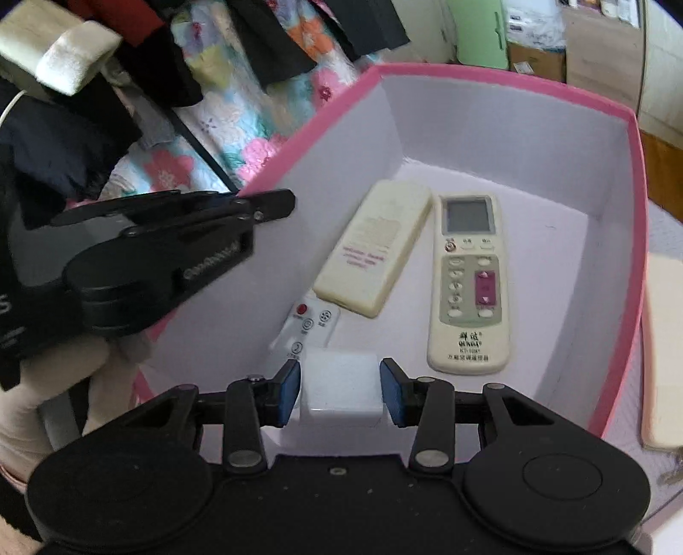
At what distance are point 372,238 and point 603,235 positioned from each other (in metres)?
0.18

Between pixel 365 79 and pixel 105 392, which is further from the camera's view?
pixel 365 79

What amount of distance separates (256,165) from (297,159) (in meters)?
0.61

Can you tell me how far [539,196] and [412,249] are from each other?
12.4 centimetres

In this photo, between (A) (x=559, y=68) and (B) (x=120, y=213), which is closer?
(B) (x=120, y=213)

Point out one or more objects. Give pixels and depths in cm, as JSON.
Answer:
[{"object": "white charger block", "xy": [341, 390], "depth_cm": 12.7}, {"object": "screen", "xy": [468, 215], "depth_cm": 22.0}, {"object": "small white remote", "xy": [309, 326], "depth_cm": 24.1}, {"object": "cream remote", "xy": [375, 247], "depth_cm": 23.7}]

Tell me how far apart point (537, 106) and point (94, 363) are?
0.954 feet

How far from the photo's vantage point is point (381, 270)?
226 mm

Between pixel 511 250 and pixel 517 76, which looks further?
pixel 511 250

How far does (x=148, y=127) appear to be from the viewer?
1.768ft

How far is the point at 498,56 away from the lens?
1.43 metres

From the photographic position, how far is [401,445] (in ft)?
0.58

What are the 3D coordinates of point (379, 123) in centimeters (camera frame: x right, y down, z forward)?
(3.6, -14.8, 24.2)

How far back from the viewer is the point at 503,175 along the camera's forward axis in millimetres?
230

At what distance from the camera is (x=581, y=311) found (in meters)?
0.17

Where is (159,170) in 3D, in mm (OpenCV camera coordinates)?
(-415, -291, 618)

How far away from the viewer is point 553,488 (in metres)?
0.04

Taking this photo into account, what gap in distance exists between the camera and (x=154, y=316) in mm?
88
